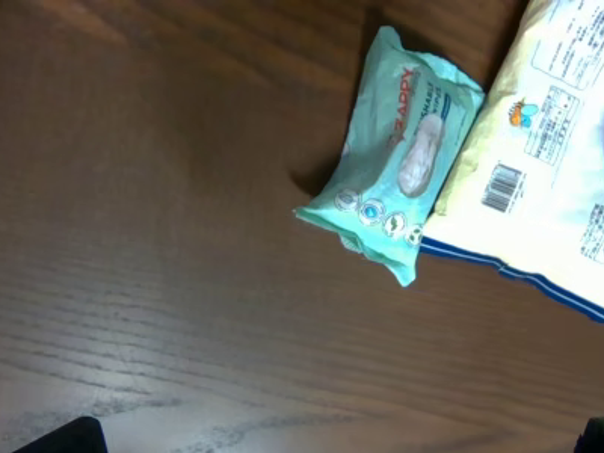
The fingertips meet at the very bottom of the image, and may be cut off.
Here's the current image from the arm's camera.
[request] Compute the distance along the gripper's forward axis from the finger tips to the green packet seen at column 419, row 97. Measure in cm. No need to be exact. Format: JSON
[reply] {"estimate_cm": 19}
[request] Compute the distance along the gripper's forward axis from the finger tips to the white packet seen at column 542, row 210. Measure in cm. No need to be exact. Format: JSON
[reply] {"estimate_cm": 18}
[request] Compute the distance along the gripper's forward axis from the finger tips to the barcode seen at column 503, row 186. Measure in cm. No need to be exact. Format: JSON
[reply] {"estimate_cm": 19}
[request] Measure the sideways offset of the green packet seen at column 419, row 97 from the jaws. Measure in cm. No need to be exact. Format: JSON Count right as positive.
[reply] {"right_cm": 4}
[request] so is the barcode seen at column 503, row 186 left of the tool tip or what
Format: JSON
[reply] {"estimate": false}
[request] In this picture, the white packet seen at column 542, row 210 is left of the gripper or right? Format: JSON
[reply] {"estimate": "right"}
